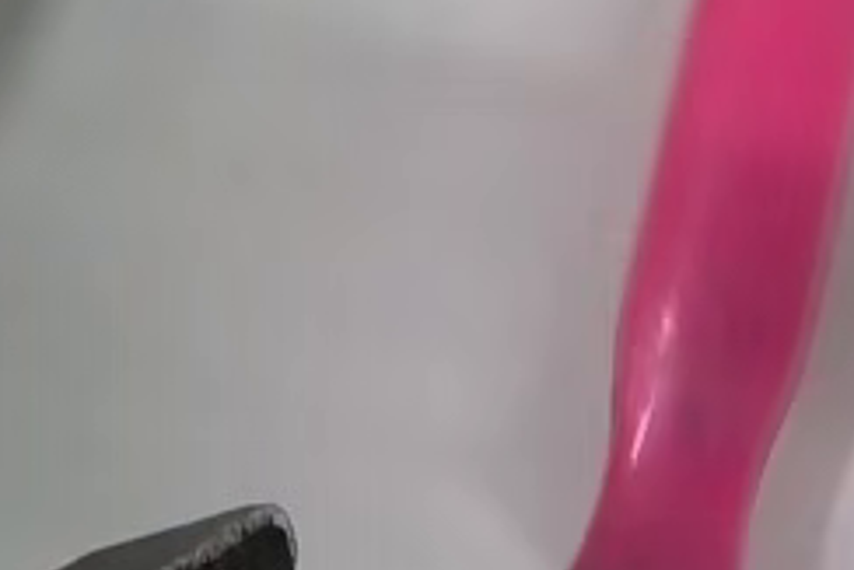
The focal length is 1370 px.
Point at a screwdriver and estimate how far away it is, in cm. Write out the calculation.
Location: (743, 211)
Opposite edges: (590, 529), (740, 566)
Span in the image = √((740 - 590)² + (566 - 529)²) = 154 px
Actual span ≈ 1.6 cm
Depth = focal length × actual span / span in the image = 1370 × 1.6 / 154 = 14.2 cm
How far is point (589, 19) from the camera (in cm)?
16.0
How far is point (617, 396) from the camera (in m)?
0.141
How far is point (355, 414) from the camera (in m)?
0.153
